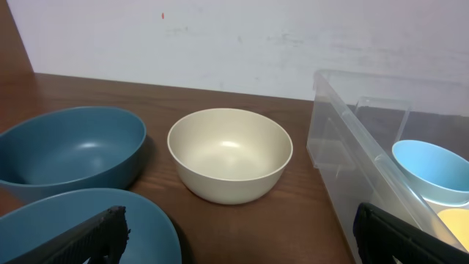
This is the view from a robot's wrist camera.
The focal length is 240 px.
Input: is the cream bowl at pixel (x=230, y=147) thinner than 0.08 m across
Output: no
